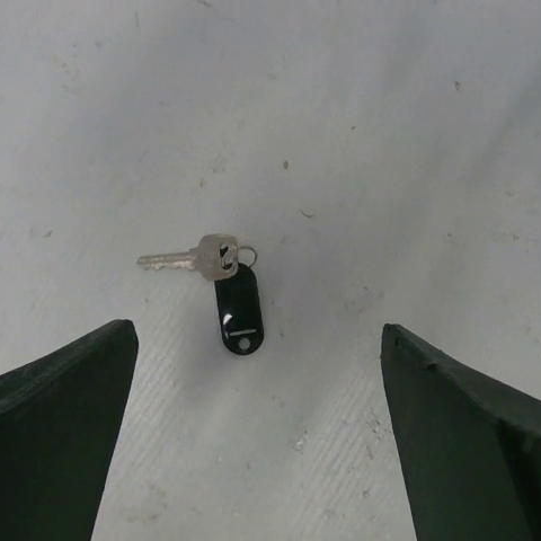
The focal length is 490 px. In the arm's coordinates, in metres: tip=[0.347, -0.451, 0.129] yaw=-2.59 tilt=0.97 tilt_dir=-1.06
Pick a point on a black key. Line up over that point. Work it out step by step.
Black key: at (238, 293)
Where the gripper would land: (255, 325)
Offset right in the picture ~ -0.009 m
Offset up in the picture ~ 0.016 m
Picture right, in the arm's axes = (cos(yaw), sin(yaw)) = (cos(-2.59), sin(-2.59)) = (-0.852, -0.524)
Picture up, in the arm's axes = (-sin(yaw), cos(yaw)) = (0.524, -0.852)
Move = offset right * picture right + offset up * picture up = -0.009 * (-0.852, -0.524) + 0.016 * (0.524, -0.852) = (0.016, -0.009) m
Goal = tip + move = (0.347, -0.451) + (0.016, -0.009) = (0.363, -0.460) m
Length of the move = sqrt(0.016**2 + (-0.009)**2) = 0.018 m
Lined up to begin with (within 0.02 m)? 0.018 < 0.02, so yes
